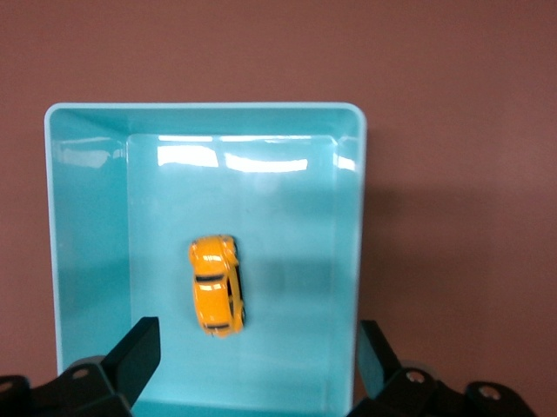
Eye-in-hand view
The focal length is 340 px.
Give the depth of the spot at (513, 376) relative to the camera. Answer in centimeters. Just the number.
35
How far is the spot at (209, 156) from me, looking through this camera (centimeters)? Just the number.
35
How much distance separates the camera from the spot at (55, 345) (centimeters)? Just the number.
39
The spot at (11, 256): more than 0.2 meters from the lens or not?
yes
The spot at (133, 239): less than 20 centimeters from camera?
no
